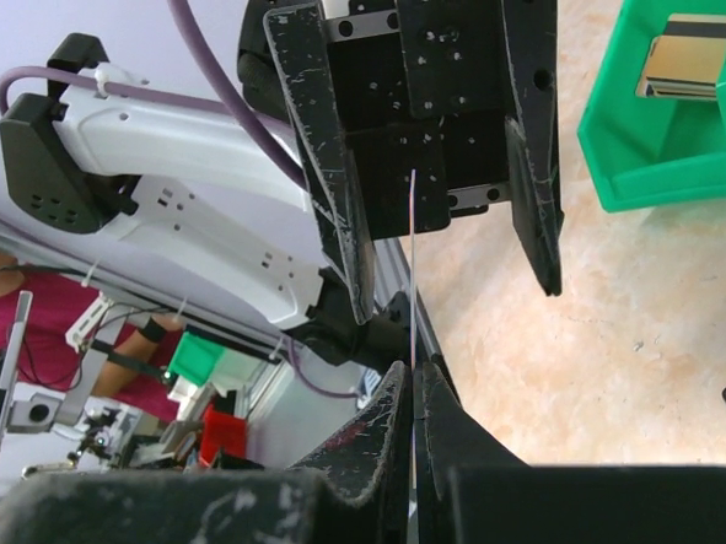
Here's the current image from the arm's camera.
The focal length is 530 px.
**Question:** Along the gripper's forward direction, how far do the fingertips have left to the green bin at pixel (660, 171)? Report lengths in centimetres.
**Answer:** Roughly 21.4 centimetres

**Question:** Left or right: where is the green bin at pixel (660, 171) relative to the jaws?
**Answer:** Right

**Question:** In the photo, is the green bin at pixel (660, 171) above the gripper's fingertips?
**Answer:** Yes

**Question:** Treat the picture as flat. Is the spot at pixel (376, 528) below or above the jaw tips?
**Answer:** Below

